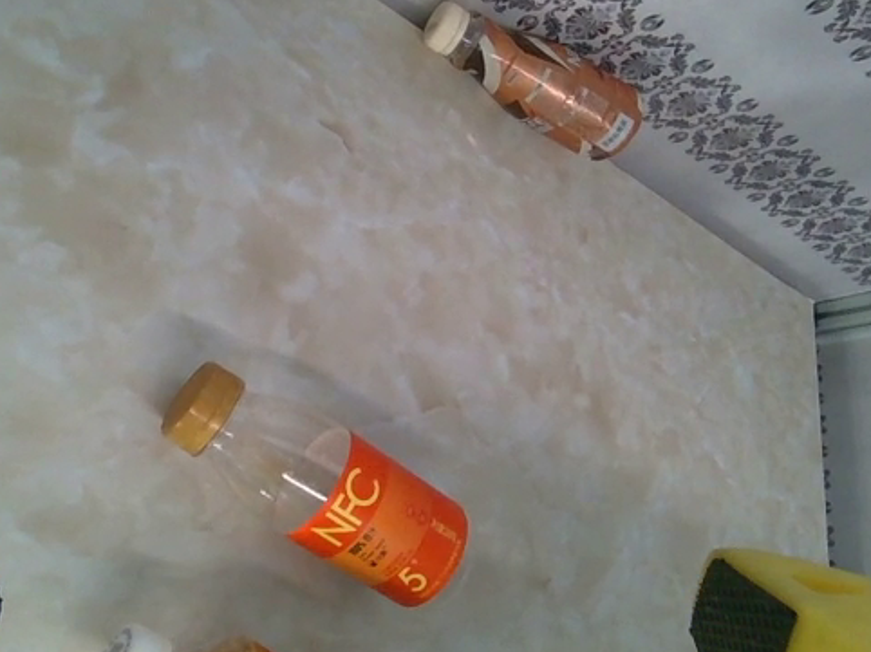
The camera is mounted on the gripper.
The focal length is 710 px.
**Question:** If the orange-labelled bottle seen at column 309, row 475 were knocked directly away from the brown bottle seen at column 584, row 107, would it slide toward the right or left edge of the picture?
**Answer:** Left.

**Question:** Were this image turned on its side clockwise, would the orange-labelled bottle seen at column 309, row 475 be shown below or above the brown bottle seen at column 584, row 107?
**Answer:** Above.

